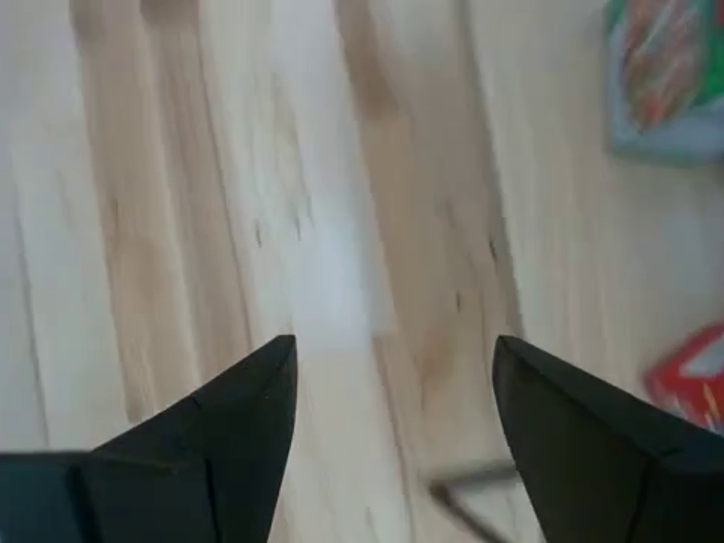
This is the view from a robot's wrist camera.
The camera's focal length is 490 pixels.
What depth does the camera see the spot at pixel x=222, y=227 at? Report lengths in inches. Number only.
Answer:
12.2
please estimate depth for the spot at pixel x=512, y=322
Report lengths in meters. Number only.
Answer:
0.344
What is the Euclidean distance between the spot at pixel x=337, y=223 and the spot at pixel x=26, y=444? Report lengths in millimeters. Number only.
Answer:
225
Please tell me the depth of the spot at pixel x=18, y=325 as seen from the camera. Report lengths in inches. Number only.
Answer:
10.9
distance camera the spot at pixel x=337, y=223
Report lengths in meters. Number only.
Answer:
0.327
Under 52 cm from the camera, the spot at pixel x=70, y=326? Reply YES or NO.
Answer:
YES
